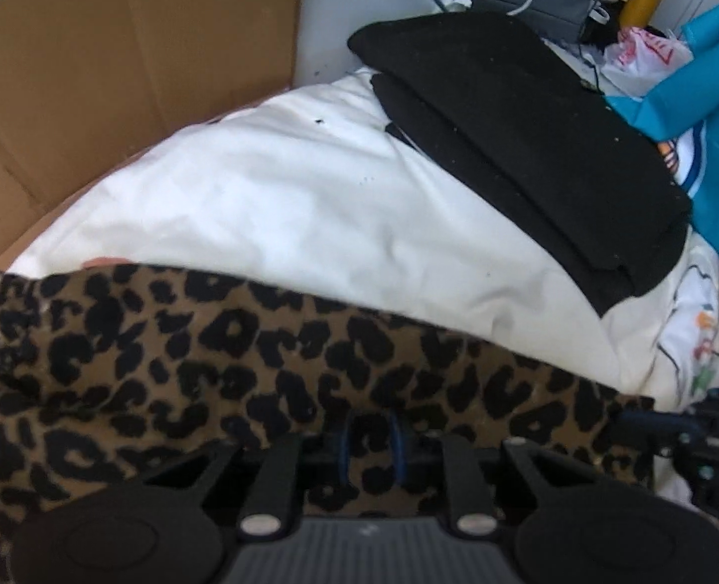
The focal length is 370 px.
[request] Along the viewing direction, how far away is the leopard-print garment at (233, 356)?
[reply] I'd estimate 170 millimeters.
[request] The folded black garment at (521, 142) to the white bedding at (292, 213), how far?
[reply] Around 159 millimeters, point to point.
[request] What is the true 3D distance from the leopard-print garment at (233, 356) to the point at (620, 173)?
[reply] Roughly 321 millimeters.
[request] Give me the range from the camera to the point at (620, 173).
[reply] The point at (620, 173) sits about 243 millimeters away.
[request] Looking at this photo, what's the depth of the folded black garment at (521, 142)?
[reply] The camera is 220 millimeters from the folded black garment at (521, 142).
